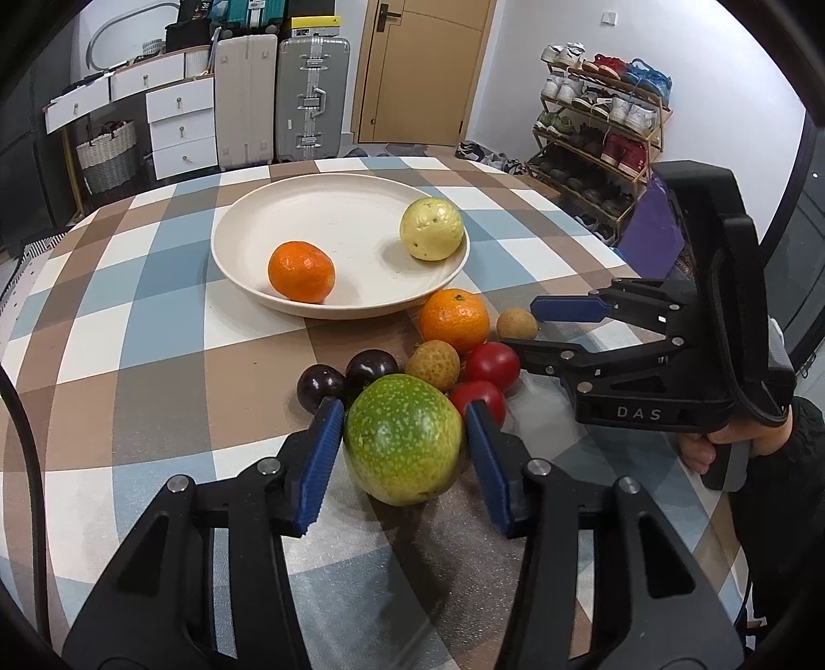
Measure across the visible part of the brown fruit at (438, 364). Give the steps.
Real size ≈ 2.7 cm
Opposite edges: (414, 352), (458, 374)
Size in pixels = √((458 - 414)² + (374 - 352)²) = 49 px
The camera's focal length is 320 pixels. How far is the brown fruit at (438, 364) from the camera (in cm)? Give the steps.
Depth = focal length × real size / size in pixels = 320 × 2.7 / 49 = 17.6 cm
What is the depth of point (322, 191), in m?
0.317
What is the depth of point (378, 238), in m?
0.286
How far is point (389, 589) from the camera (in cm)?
10.5
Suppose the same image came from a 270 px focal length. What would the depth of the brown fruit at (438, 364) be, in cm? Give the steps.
Depth = focal length × real size / size in pixels = 270 × 2.7 / 49 = 14.9 cm
